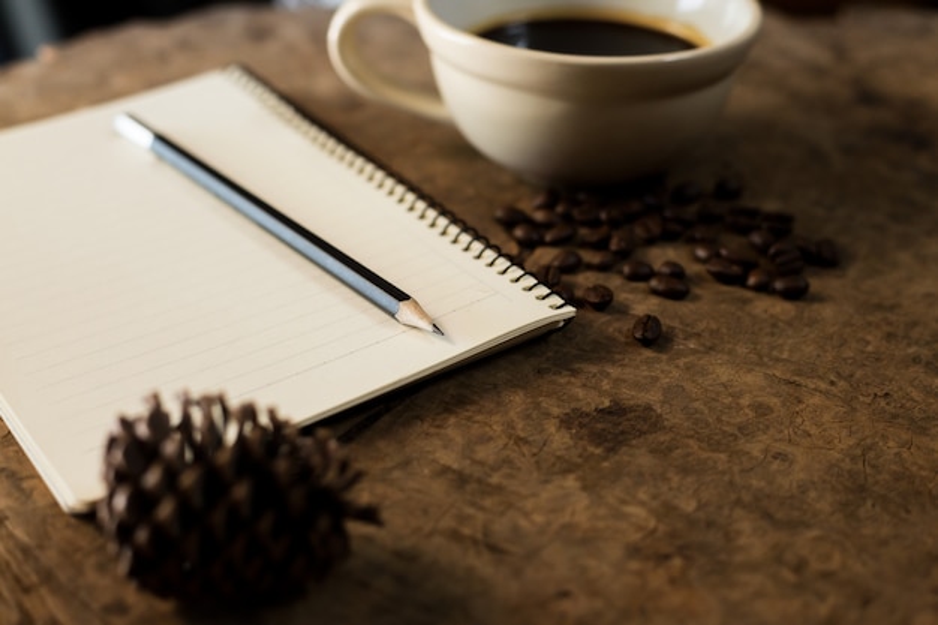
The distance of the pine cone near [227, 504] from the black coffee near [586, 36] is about 247 millimeters.
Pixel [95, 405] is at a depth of 446 millimeters.
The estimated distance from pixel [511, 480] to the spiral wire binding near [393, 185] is 135 millimeters.
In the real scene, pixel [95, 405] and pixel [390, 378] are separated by 80 millimeters, point to point.
